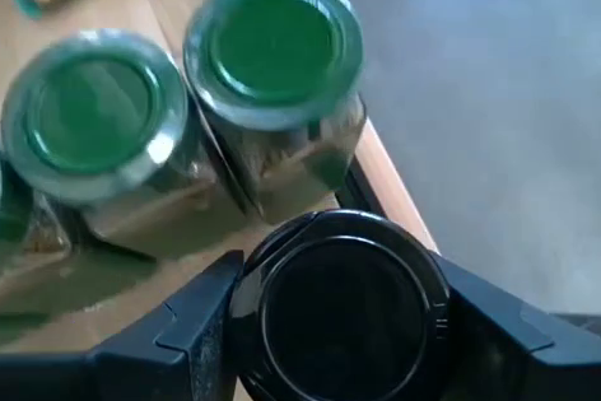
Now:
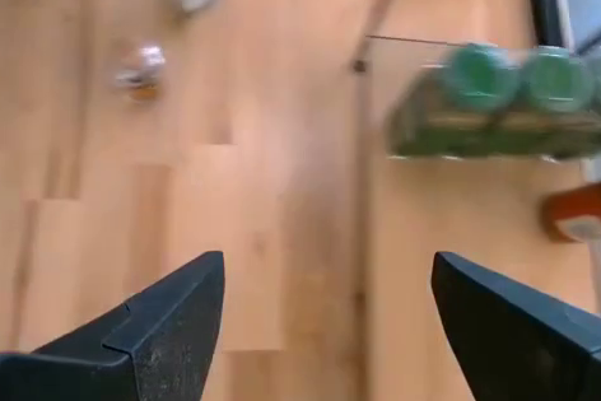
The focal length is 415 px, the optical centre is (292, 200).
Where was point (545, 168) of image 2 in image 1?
hidden
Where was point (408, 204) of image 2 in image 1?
out of view
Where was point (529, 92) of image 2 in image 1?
out of view
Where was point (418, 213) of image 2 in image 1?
out of view
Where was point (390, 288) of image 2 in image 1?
out of view
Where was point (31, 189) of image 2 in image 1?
out of view
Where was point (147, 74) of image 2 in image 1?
out of view
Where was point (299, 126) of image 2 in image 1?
out of view
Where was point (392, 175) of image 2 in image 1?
out of view
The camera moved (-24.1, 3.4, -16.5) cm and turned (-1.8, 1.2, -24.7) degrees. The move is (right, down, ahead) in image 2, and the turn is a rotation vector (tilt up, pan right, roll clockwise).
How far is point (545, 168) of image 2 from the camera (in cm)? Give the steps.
Match in image 1: hidden, so can't triangulate
Depth by eye ≈ 36.2 cm
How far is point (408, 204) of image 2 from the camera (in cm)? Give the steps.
Match in image 1: out of view, so can't triangulate
Depth by eye ≈ 34.2 cm
